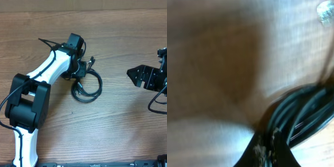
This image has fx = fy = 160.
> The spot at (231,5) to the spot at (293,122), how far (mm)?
75 millimeters
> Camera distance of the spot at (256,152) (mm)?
65 millimeters
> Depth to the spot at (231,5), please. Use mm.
78 millimeters
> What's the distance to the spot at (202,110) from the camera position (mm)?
97 millimeters
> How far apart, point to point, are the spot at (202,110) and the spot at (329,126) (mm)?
86 millimeters
